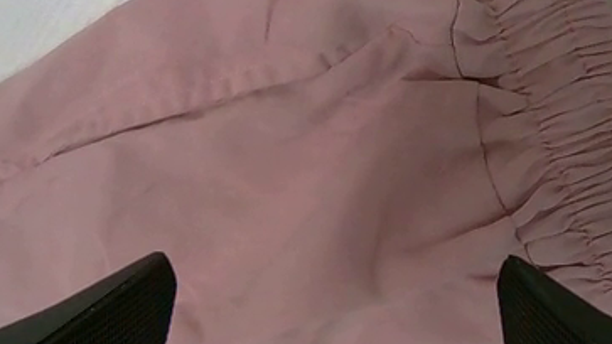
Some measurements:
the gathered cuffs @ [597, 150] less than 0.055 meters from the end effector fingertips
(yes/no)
No

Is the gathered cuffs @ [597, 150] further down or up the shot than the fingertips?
Up

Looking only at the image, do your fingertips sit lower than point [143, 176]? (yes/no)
Yes

